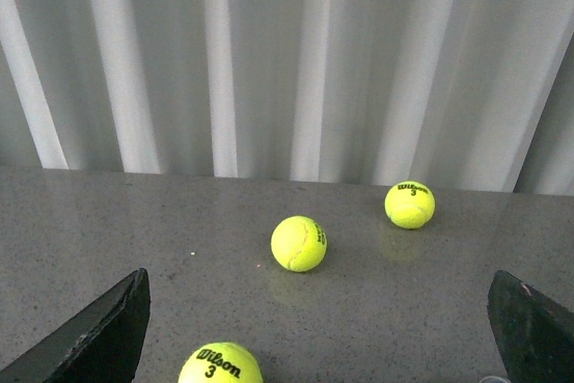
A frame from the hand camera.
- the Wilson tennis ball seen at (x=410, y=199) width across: 67 mm
